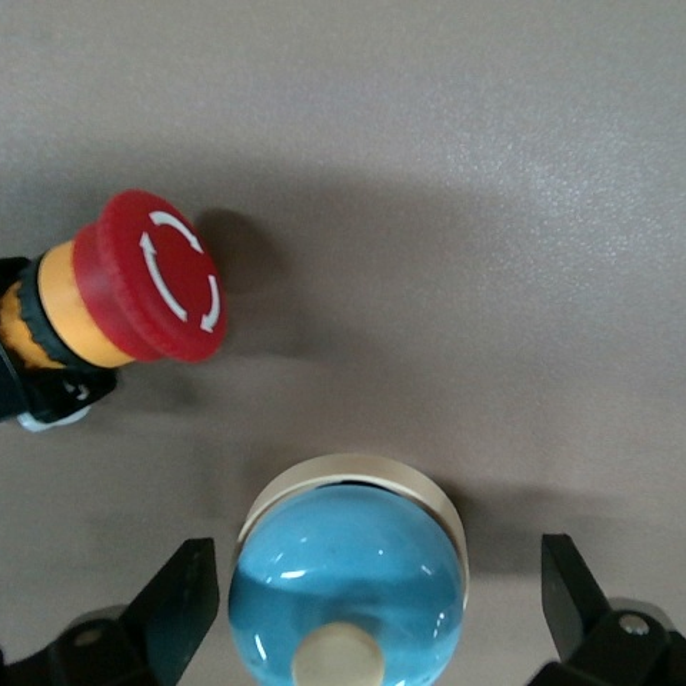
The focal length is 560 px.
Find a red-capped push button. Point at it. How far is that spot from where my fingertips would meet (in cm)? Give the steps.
Where the fingertips would meet: pixel (378, 546), depth ≈ 16.4 cm
Red-capped push button: pixel (146, 272), depth ≈ 10.5 cm
Forward = object depth − fingertip depth = 10.5 − 16.4 = -5.9 cm
Right of the fingertips ≈ -4.0 cm
Down from the fingertips ≈ -7.4 cm
Distance = √(forward² + right² + down²) = √((-5.9)² + (-4.0)² + (-7.4)²) = 10.3 cm
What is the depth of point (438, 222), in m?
0.136
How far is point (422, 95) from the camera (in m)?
0.129
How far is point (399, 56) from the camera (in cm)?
12.7
